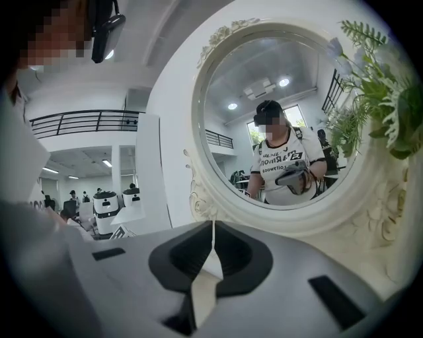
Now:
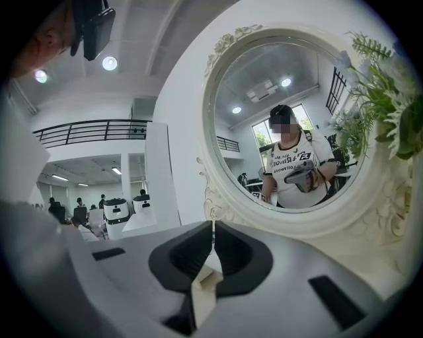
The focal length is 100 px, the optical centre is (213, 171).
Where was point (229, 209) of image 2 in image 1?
[213, 203]
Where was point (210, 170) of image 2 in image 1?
[196, 163]
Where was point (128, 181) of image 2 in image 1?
[118, 174]
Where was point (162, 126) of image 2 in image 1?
[155, 118]
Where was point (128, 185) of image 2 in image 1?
[118, 178]
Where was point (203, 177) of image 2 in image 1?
[190, 170]
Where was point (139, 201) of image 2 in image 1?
[129, 195]
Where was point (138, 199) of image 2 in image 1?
[128, 192]
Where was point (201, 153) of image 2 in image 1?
[188, 145]
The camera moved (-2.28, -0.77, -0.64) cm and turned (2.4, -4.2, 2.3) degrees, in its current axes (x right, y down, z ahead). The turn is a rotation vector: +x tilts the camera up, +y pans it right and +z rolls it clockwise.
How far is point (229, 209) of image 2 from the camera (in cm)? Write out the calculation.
Match in image 1: (213, 203)
Lens distortion: small
Corrected for the turn = (213, 203) rotated by (-2.4, 4.2, -2.3) degrees = (222, 208)
Shift in x = 222 - 229 = -7 px, too small to triangulate
Depth: about 30.6 cm
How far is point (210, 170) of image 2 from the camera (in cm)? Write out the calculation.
Match in image 1: (196, 163)
Lens distortion: small
Corrected for the turn = (196, 163) rotated by (-2.4, 4.2, -2.3) degrees = (203, 168)
Shift in x = 203 - 210 = -7 px, too small to triangulate
Depth: about 34.4 cm
